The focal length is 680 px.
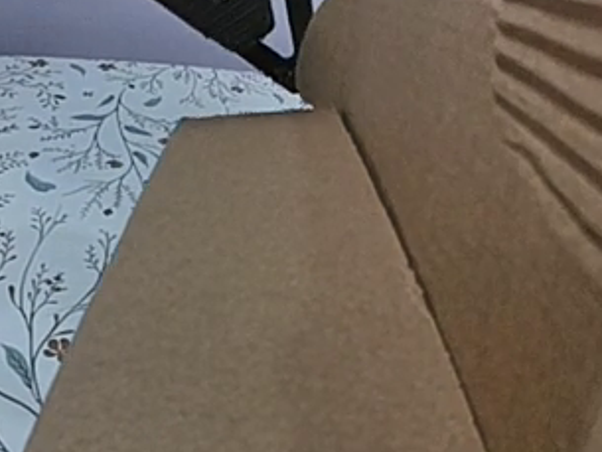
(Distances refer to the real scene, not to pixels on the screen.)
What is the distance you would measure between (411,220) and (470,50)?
0.030 metres

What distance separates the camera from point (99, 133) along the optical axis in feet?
1.584

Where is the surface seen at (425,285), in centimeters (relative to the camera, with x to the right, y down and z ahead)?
(1.7, 0.8, 9.1)

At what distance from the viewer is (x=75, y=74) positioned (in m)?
0.569

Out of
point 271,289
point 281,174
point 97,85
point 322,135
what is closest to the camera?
point 271,289

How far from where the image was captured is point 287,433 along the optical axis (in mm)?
66

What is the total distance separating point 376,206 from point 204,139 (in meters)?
0.063

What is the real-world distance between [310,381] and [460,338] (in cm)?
1.8

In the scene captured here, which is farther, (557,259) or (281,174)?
(281,174)

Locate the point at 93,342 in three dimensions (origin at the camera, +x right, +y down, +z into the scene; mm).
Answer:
(-26, 15, 82)

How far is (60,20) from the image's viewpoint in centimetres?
62.0

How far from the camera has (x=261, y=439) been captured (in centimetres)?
6.6

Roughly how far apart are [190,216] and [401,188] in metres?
0.038

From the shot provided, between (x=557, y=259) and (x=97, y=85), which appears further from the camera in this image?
(x=97, y=85)

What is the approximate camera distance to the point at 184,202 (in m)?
0.128

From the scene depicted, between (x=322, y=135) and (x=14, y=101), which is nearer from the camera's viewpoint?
(x=322, y=135)

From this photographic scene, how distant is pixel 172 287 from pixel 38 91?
486mm

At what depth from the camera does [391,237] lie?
10.9 centimetres

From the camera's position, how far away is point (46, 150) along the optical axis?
443 millimetres

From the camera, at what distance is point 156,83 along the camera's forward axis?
58.8 centimetres

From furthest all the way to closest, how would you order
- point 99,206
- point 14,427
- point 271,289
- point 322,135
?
1. point 99,206
2. point 14,427
3. point 322,135
4. point 271,289

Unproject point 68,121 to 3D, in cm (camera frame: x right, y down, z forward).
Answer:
(-17.6, -8.2, 48.9)

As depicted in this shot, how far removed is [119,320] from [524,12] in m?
0.063
